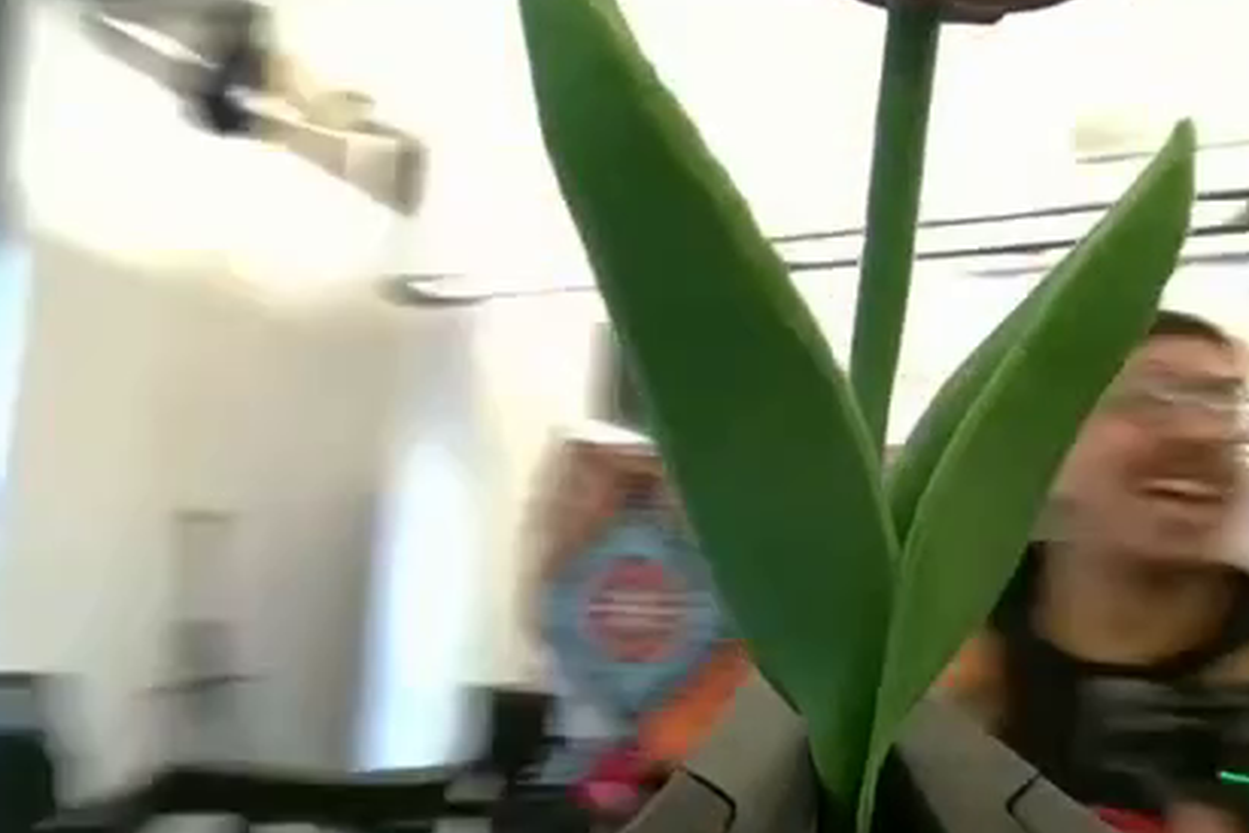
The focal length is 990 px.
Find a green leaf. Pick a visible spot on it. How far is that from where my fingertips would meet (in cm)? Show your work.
Where the fingertips would meet: at (835, 686), depth: about 11.0 cm
Green leaf: at (752, 411), depth: about 8.1 cm
Ahead = object depth - fingertip depth = 8.1 - 11.0 = -2.9 cm
Right of the fingertips: about -0.9 cm
Down from the fingertips: about -2.7 cm
Total distance = sqrt(ahead^2 + right^2 + down^2) = sqrt((-2.9)^2 + (-0.9)^2 + (-2.7)^2) = 4.1 cm
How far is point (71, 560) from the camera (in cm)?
309.3
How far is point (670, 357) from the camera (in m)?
0.08
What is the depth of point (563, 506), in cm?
205.9
